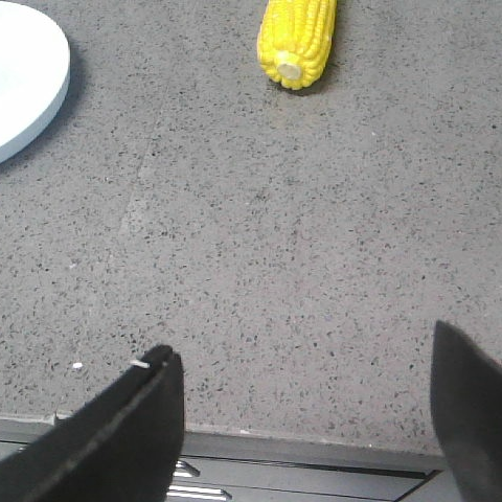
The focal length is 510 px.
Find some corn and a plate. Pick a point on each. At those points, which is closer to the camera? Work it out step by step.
Corn: at (297, 26), depth ≈ 35.8 cm
Plate: at (18, 47), depth ≈ 40.8 cm
Depths: 35.8 < 40.8
Closer to the camera: corn
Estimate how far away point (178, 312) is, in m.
0.291
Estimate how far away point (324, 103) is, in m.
0.377
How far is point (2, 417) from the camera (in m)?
0.264
